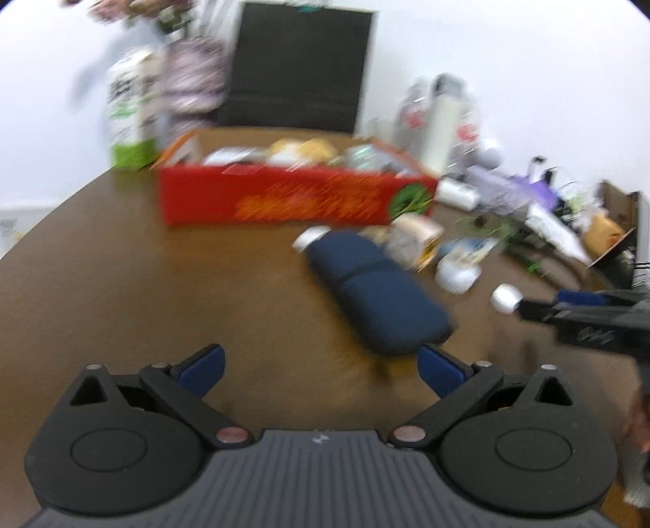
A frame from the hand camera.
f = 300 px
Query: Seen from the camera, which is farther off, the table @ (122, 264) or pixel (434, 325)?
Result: table @ (122, 264)
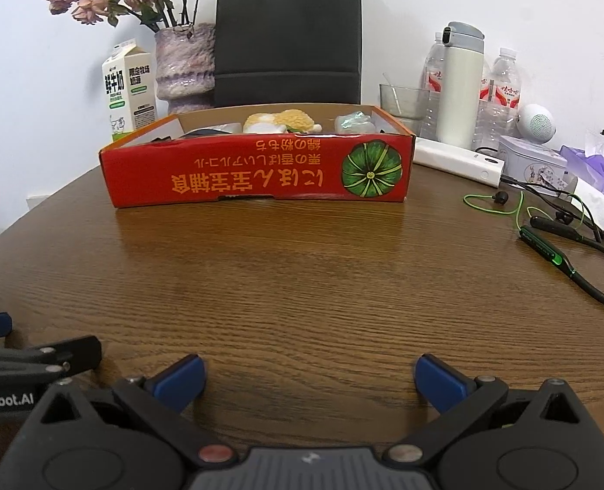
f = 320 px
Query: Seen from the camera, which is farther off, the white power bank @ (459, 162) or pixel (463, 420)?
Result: white power bank @ (459, 162)
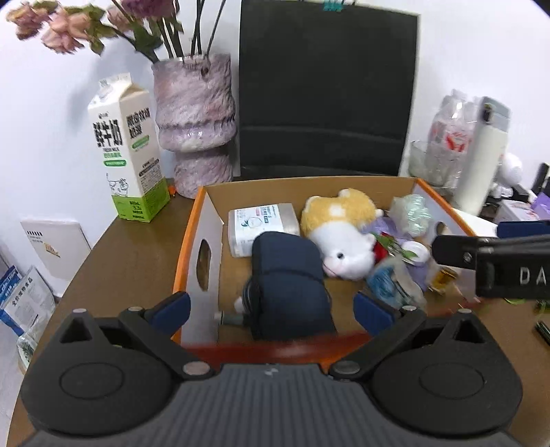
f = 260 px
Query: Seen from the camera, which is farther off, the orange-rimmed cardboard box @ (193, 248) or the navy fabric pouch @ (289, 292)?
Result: orange-rimmed cardboard box
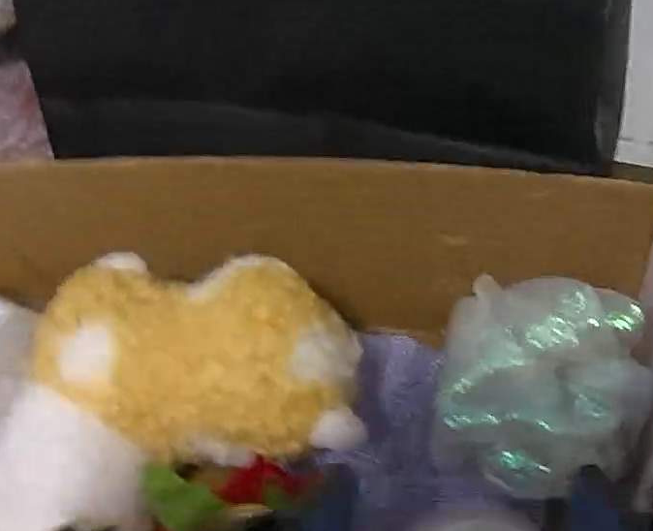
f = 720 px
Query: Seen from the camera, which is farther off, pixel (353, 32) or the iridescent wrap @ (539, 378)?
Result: pixel (353, 32)
